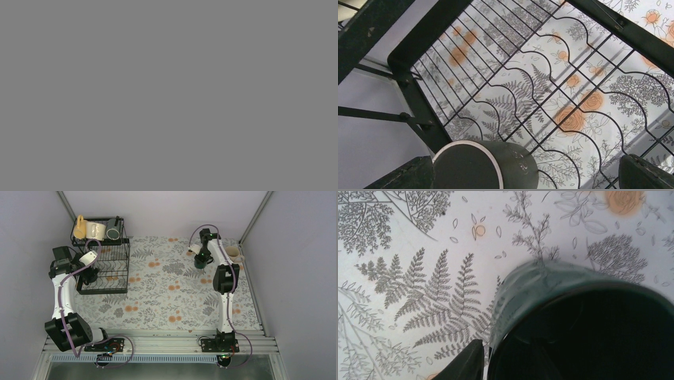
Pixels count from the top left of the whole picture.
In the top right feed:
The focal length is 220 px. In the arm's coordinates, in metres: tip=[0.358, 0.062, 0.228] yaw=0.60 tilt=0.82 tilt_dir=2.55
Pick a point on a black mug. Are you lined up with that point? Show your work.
Black mug: at (477, 178)
Going straight down, the gripper lands at: (587, 161)
Offset right in the image ≈ -0.078 m
Offset up in the image ≈ -0.012 m
Image right, in the arm's axes = (cos(yaw), sin(yaw)) = (cos(0.60), sin(0.60)) = (0.825, 0.565)
Image up, in the arm's axes = (-sin(yaw), cos(yaw)) = (-0.565, 0.825)
Move = offset right × image right + offset up × image up = -0.078 × (0.825, 0.565) + (-0.012) × (-0.565, 0.825) = (-0.058, -0.054) m
New position = tip + move = (0.358, 0.062) + (-0.058, -0.054) = (0.300, 0.008) m
Distance to move = √((-0.058)² + (-0.054)²) = 0.079 m
Lined up (within 0.02 m)? 0.079 ≥ 0.02, so no
